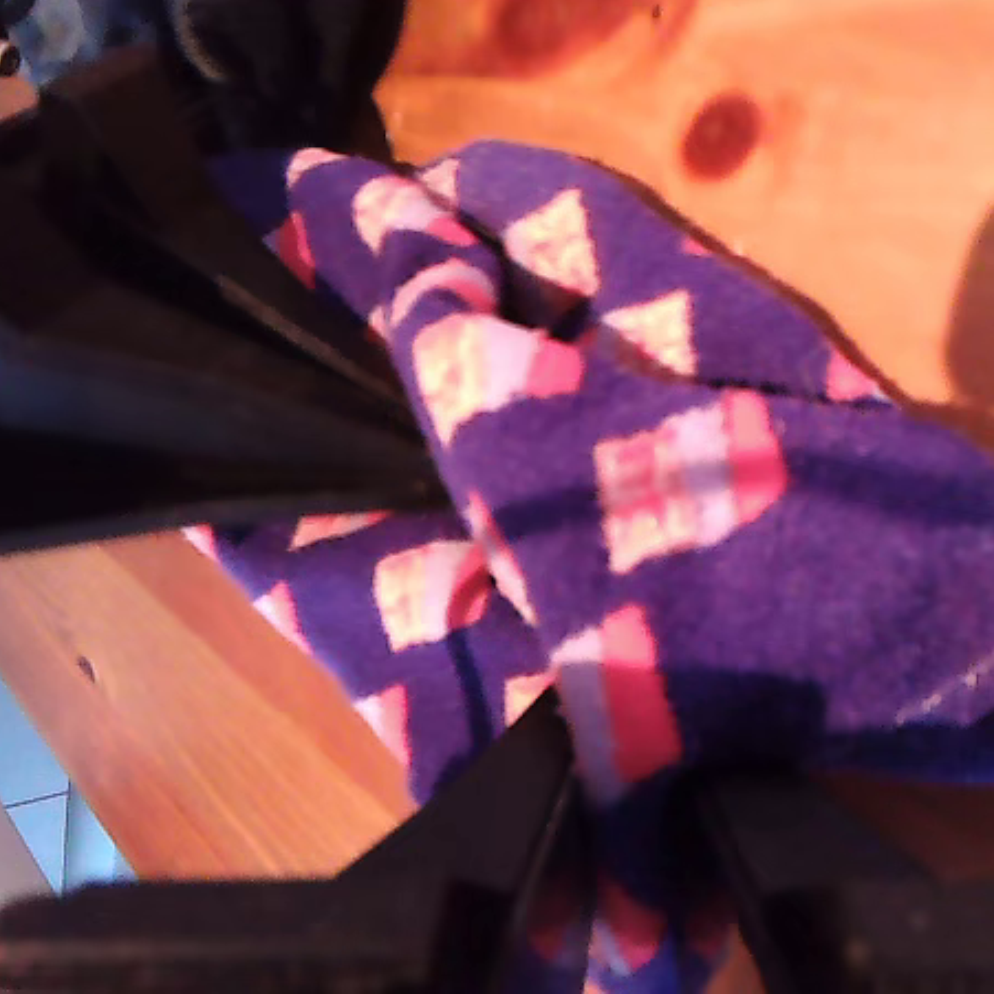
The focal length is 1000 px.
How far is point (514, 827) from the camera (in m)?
0.086
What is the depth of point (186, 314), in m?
0.144
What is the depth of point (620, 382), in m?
0.118
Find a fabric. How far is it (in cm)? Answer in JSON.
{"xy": [757, 565], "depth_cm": 9.8}
